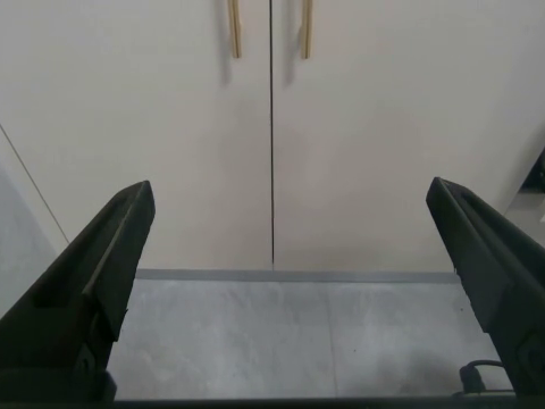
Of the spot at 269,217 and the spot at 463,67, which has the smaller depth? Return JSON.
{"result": "spot at 463,67"}
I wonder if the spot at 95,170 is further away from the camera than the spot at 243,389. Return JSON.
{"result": false}
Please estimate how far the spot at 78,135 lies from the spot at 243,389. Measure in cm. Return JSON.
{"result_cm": 55.9}
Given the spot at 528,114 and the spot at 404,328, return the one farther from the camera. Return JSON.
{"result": "spot at 404,328"}
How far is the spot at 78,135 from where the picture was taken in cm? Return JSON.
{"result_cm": 55.2}
